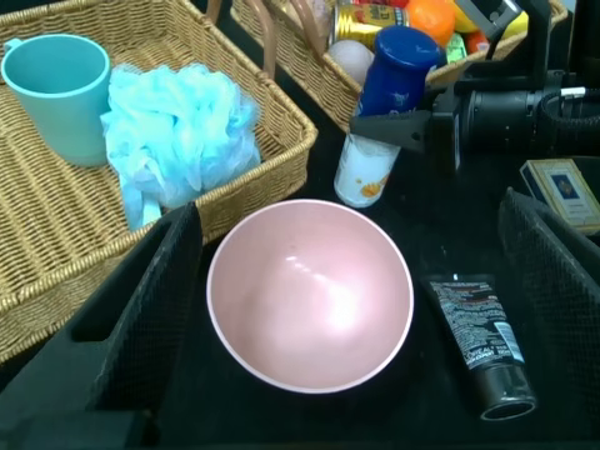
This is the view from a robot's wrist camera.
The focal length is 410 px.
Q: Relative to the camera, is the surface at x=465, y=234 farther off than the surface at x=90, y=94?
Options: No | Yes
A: Yes
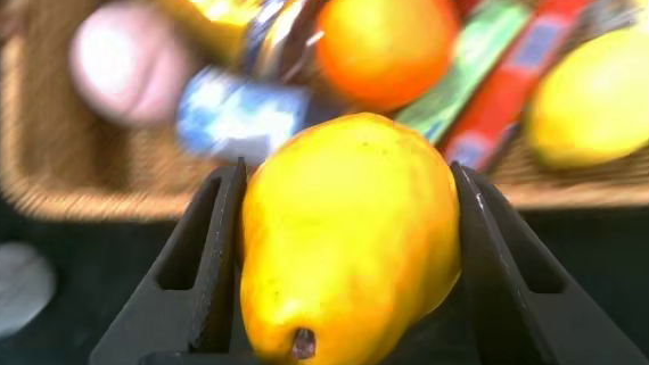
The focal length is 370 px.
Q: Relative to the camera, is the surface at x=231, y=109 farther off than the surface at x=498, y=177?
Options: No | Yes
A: No
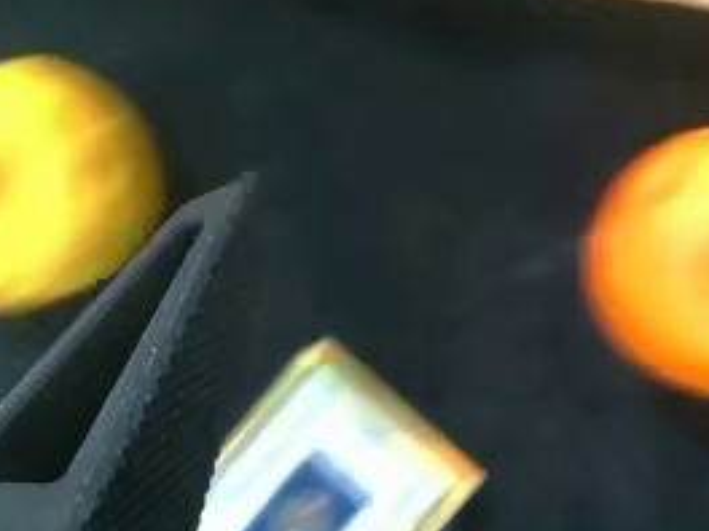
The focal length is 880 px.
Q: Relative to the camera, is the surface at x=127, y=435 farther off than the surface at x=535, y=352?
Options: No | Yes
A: No
